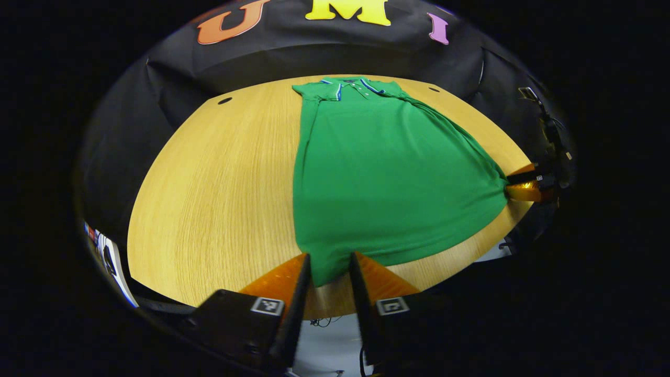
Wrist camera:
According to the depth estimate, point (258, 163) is 20.6 cm from the camera.
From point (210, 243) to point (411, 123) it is 36.6 cm.
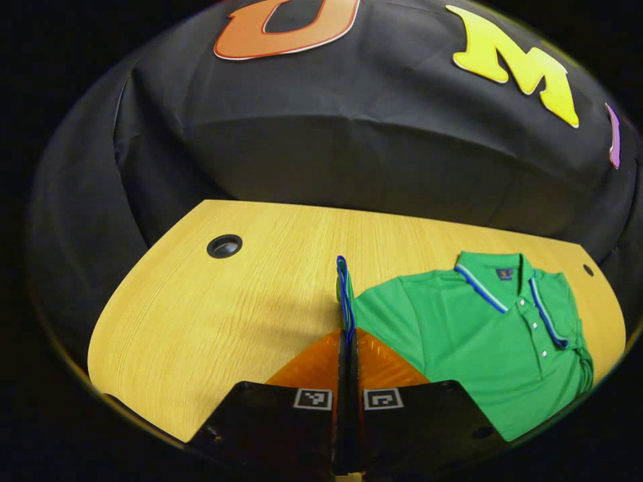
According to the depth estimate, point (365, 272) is 23.8 cm from the camera.
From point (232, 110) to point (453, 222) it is 45.1 cm.
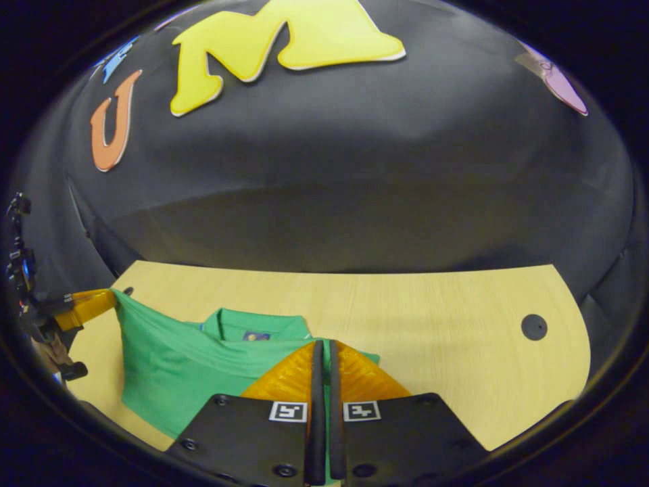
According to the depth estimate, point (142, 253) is 46.9 cm from the camera.
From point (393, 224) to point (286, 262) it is 19.9 cm.
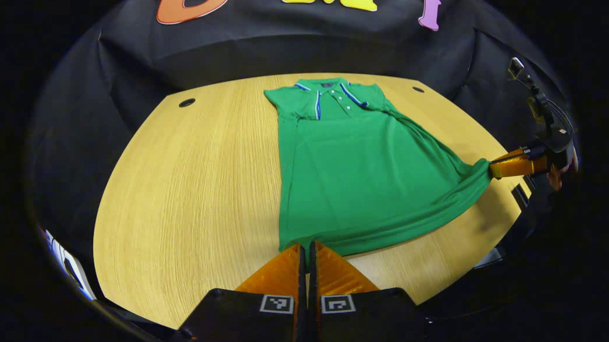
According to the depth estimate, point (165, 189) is 22.7 cm from the camera.
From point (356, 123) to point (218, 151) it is 26.1 cm.
